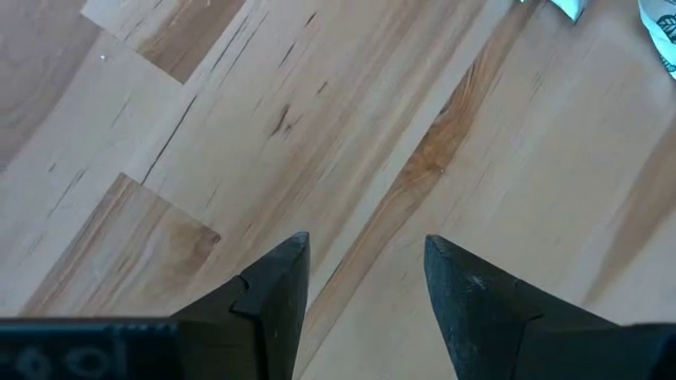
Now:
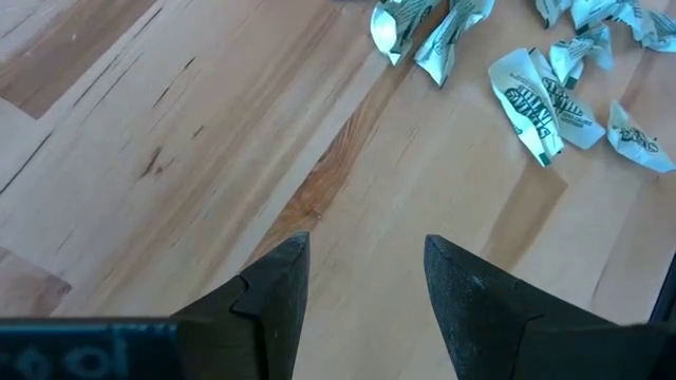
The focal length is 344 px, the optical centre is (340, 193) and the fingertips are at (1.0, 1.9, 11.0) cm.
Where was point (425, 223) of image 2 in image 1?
[553, 178]
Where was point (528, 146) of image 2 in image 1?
out of view
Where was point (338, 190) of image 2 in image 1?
[460, 143]
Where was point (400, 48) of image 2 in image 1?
out of view
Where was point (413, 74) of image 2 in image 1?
[541, 10]
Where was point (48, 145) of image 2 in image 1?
[193, 108]
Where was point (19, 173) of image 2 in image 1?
[173, 135]
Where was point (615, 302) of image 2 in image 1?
out of view
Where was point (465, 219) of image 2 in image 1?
[598, 174]
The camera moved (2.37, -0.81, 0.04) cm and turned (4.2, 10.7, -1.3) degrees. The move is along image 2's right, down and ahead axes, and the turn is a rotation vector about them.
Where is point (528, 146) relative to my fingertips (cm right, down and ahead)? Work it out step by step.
Same point in image 1: out of view, so can't triangulate
Depth ≈ 17.7 cm
Right of the camera ≈ 9.8 cm
Down from the camera ≈ -2.5 cm
From the fingertips = (right, down, depth) − fingertips = (9.8, -2.5, 17.7) − (1.0, 1.9, 11.0) = (8.8, -4.4, 6.7) cm
Between the fingers? no
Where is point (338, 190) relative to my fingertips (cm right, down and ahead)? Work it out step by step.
Same point in image 1: (460, 143)
Lens distortion: small
Corrected for the turn = (460, 143) rotated by (-4.2, -10.7, 1.3) degrees = (392, 172)
Parallax in x = 392 − 338 = 54 px
Pixels from centre = 392 − 340 = 52 px
Depth = (focal length × move right − pixels from centre × move ahead) ÷ parallax = (344 × 2.37 − 52 × 0.04) ÷ 54 = (815.28 − 2.08) ÷ 54 = 813.2 ÷ 54 = 15.1 cm
Right of the camera = (x − centre x) × depth ÷ focal length = (338 − 340) × 15.1 ÷ 344 = -0.1 cm
Down from the camera = (y − centre y) × depth ÷ focal length = (190 − 193) × 15.1 ÷ 344 = -0.1 cm
From the fingertips = (right, down, depth) − fingertips = (-0.1, -0.1, 15.1) − (1.0, 1.9, 11.0) = (-1.1, -2.0, 4.1) cm
Between the fingers? no
